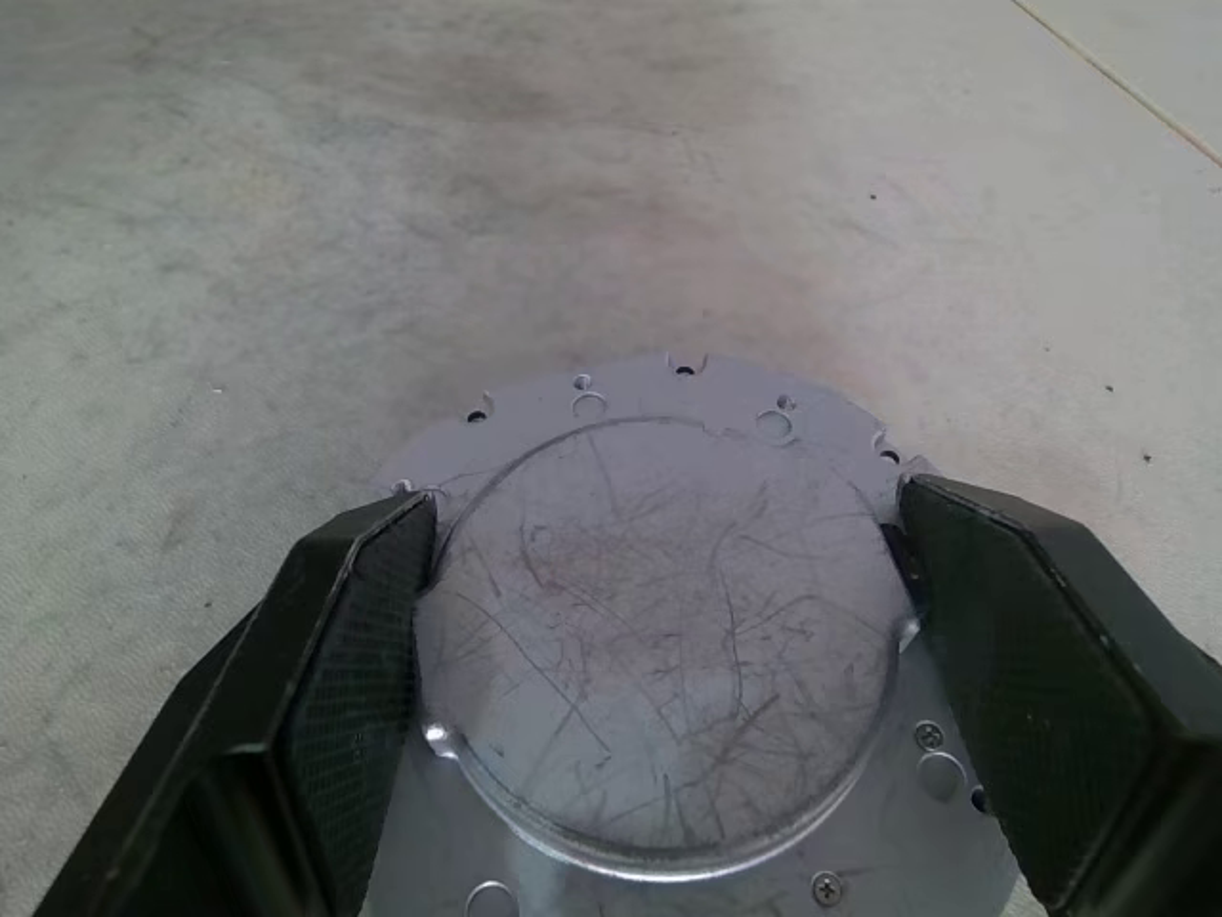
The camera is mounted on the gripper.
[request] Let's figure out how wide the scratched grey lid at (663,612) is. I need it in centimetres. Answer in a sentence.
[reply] A grasp on the scratched grey lid at (663,612) requires a jaw opening of about 5.8 centimetres.
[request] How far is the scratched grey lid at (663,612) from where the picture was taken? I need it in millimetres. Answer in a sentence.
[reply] The camera is separated from the scratched grey lid at (663,612) by 90 millimetres.
